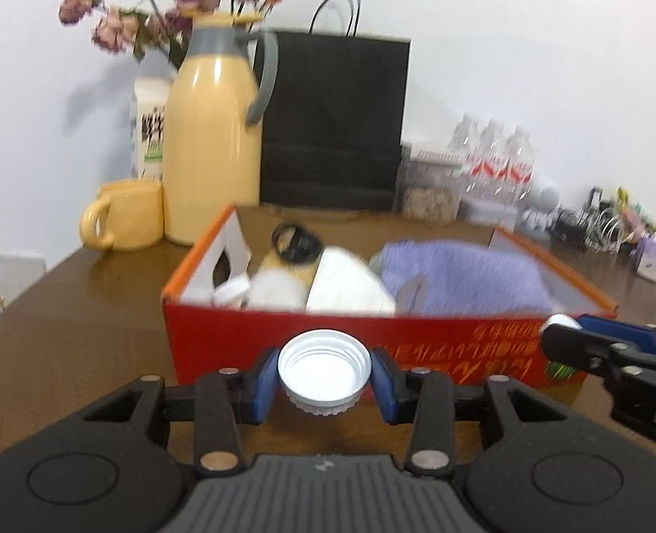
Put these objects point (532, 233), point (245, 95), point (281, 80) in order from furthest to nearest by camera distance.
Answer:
point (532, 233)
point (281, 80)
point (245, 95)

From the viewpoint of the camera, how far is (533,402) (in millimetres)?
80

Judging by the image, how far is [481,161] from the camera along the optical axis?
64.6cm

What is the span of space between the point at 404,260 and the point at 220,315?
0.177 m

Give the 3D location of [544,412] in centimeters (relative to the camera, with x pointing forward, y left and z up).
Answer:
(7.5, -5.6, -3.8)

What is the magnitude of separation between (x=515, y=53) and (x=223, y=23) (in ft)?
1.957

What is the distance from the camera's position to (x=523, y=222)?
71.0 cm

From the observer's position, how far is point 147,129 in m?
0.465

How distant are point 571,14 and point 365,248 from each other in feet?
2.599

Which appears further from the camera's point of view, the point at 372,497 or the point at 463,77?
the point at 463,77

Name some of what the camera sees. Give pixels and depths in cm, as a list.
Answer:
- red box (425, 336): 19.8 cm
- counter (87, 321): 26.8 cm

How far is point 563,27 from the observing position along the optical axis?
55.8 centimetres

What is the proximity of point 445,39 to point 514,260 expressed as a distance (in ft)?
1.830

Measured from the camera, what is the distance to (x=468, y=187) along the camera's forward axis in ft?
2.154

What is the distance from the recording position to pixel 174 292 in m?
0.191

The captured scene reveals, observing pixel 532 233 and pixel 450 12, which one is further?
pixel 532 233

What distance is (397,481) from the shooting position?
0.176ft

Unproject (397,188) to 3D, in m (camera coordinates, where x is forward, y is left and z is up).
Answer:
(0.608, -0.120, 0.136)
